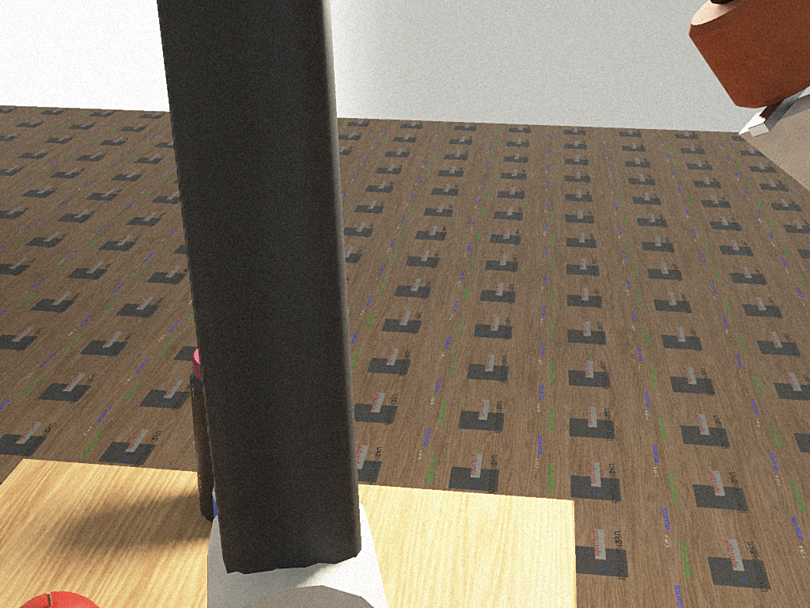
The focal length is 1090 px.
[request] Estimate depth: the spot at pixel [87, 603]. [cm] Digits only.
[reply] 75.9
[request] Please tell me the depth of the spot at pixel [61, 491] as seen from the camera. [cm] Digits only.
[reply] 100.1
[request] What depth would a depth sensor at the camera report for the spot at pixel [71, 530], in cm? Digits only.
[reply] 94.5
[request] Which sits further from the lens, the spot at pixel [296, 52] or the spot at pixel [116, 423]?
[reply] spot at pixel [116, 423]
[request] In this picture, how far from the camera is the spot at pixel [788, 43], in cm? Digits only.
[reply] 54.0
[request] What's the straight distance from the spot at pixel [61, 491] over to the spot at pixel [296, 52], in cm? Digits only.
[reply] 64.4
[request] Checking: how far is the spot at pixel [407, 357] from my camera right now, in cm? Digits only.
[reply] 286.7
